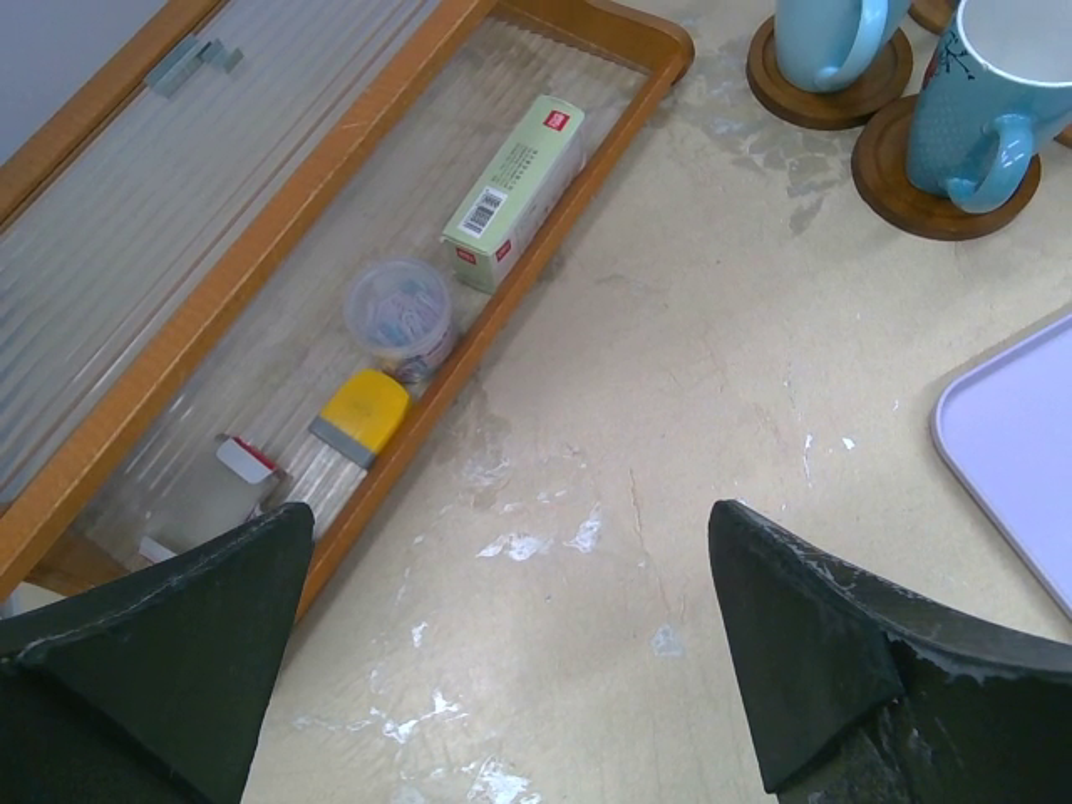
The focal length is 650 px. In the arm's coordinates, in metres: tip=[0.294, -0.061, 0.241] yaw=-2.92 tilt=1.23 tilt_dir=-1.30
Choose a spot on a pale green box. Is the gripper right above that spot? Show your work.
Pale green box: pixel (515, 193)
Where the gripper would land: (575, 611)
Gap right in the picture ≈ -0.027 m
Gap up in the picture ≈ 0.227 m
Picture right, in the arm's axes = (cos(yaw), sin(yaw)) = (cos(-2.92), sin(-2.92)) = (-0.976, -0.220)
Picture up, in the arm's axes = (-sin(yaw), cos(yaw)) = (0.220, -0.976)
Move = gap right × picture right + gap up × picture up = -0.027 × (-0.976, -0.220) + 0.227 × (0.220, -0.976) = (0.076, -0.216) m
New position = tip + move = (0.294, -0.061) + (0.076, -0.216) = (0.370, -0.277) m
Distance to move = √(0.076² + (-0.216)²) = 0.229 m
Lined up (within 0.02 m)? 0.229 ≥ 0.02, so no
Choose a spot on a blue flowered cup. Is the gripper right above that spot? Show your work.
Blue flowered cup: pixel (995, 99)
Where the gripper would land: (575, 611)
Gap right in the picture ≈ 0.220 m
Gap up in the picture ≈ 0.229 m
Picture right, in the arm's axes = (cos(yaw), sin(yaw)) = (cos(-2.92), sin(-2.92)) = (-0.976, -0.220)
Picture up, in the arm's axes = (-sin(yaw), cos(yaw)) = (0.220, -0.976)
Move = gap right × picture right + gap up × picture up = 0.220 × (-0.976, -0.220) + 0.229 × (0.220, -0.976) = (-0.164, -0.272) m
New position = tip + move = (0.294, -0.061) + (-0.164, -0.272) = (0.130, -0.333) m
Distance to move = √((-0.164)² + (-0.272)²) = 0.318 m
Lined up (within 0.02 m)? 0.318 ≥ 0.02, so no
